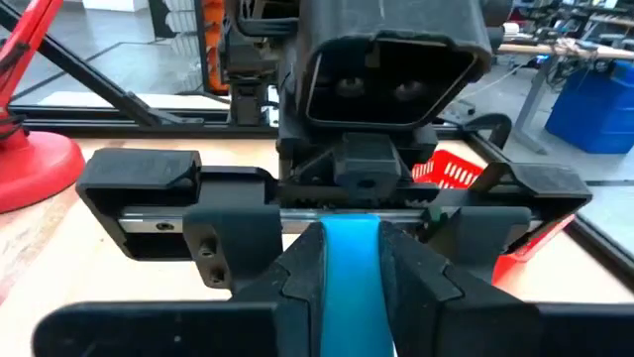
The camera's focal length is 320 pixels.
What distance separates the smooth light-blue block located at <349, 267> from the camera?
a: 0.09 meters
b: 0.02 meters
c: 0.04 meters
a

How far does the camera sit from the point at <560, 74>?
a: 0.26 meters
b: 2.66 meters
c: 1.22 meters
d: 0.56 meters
b

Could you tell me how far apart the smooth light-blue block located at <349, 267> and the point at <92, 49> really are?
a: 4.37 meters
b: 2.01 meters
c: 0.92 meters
a

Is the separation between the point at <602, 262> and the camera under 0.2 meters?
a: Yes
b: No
b

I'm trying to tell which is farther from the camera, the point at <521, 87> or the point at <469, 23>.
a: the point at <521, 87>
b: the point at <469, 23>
a

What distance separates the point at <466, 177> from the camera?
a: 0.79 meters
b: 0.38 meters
b

